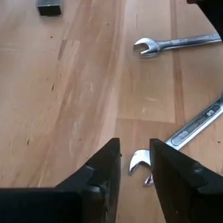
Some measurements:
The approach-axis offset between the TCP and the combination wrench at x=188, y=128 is 3.6 cm.
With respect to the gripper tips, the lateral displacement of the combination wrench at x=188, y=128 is 4.2 cm right.
